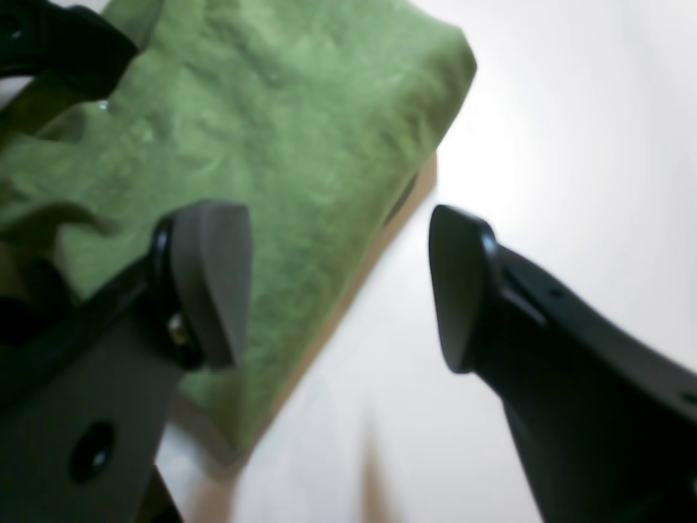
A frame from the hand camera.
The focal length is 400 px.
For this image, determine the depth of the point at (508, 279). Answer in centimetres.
I'd say 8.0 cm.
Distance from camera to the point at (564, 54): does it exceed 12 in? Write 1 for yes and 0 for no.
0
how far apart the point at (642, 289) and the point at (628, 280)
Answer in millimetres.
I'd say 7 mm.
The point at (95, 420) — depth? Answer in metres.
The camera is 0.062 m from the point at (95, 420).
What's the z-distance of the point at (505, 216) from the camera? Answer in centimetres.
That's 20.9 cm.
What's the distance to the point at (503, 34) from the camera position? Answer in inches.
Maybe 9.6 in.
